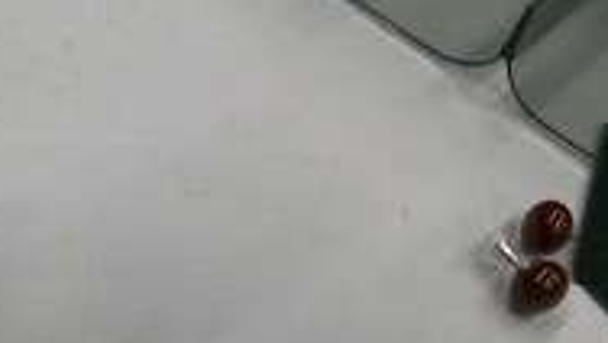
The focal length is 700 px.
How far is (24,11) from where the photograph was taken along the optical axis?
0.549 feet

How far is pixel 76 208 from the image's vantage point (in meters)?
0.135

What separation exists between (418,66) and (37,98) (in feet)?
0.306

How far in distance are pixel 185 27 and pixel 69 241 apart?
2.68 inches

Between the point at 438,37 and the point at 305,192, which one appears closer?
the point at 305,192

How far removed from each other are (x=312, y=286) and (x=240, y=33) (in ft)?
0.238

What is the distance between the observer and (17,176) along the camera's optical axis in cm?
13.7

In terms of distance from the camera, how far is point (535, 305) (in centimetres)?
14.0

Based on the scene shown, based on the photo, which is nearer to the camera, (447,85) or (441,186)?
(441,186)

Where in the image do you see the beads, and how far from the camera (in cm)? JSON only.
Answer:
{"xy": [541, 292], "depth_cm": 13.8}

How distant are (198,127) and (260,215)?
0.026 meters

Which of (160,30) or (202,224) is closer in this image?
(202,224)

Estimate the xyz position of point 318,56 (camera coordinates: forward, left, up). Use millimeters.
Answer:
(177, -3, 28)

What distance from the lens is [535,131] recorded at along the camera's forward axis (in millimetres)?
175

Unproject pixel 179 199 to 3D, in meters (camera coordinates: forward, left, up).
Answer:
(0.142, 0.026, -0.006)

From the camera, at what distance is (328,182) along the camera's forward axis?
0.153 metres

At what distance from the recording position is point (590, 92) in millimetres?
185

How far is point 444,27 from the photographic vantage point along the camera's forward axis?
179 millimetres
